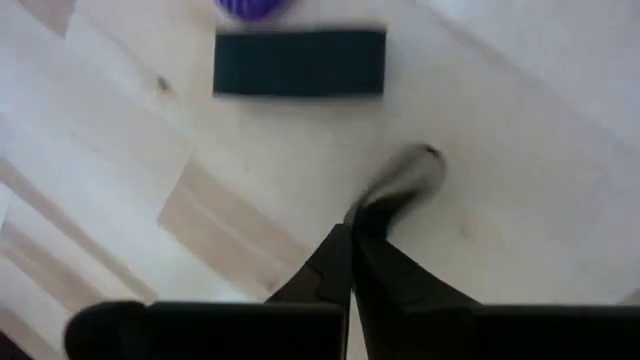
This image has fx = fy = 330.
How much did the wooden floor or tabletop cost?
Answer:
I can't tell the price of the wooden surface from a photo.
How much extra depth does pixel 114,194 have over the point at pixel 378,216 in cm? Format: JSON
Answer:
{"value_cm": 3.0}
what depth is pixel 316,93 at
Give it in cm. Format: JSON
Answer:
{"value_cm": 10.0}
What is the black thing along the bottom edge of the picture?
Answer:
Probably the gripper's own fingers.
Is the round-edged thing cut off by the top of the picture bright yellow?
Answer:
No, the thing cut off by the top edge is purple.
